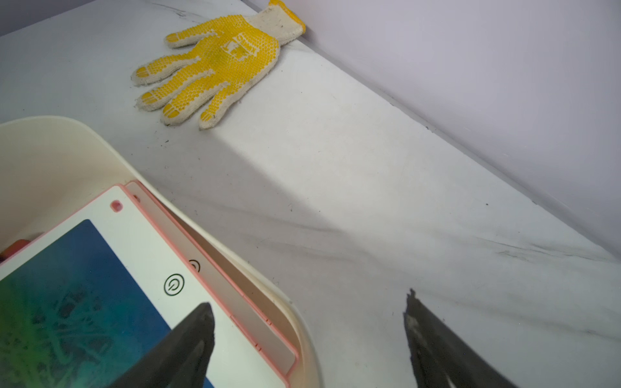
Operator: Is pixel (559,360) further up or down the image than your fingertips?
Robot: down
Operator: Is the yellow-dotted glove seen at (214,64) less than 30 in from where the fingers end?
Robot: yes
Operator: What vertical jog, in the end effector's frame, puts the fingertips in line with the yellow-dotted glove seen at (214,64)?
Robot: up: 3.8 in
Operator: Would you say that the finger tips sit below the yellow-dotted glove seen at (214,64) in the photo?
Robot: yes
